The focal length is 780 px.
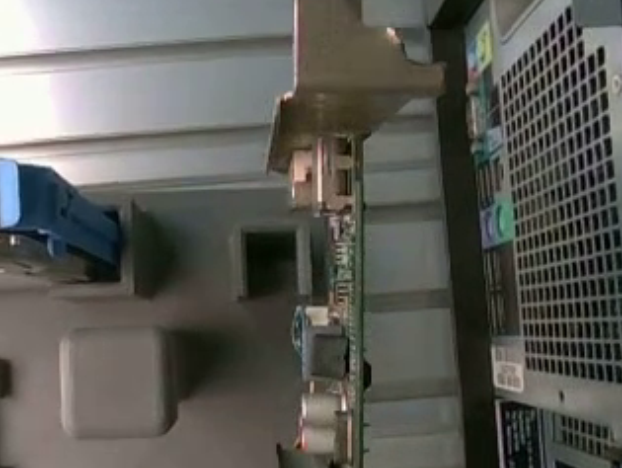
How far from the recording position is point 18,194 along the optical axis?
0.182 meters

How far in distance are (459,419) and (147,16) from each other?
0.751 ft

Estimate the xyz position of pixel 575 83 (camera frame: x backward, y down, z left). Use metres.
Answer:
(-0.243, -0.044, -0.079)

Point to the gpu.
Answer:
(346, 303)

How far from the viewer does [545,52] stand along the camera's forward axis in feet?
0.864

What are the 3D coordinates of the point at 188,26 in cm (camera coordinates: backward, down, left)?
(-35.9, -9.3, 5.5)

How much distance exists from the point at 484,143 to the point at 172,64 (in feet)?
0.466

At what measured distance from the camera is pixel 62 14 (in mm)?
358

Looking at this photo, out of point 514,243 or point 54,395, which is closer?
point 514,243

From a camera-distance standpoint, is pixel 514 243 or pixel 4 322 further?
pixel 4 322

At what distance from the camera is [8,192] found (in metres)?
0.182

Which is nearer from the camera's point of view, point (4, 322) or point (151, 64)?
point (4, 322)

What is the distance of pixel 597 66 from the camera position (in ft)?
0.733

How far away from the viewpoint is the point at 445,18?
33.9cm

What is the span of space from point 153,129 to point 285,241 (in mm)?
85

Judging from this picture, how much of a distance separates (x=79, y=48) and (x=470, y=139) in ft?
0.585

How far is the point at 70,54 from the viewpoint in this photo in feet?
1.169

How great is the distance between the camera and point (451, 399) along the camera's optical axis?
1.132 ft
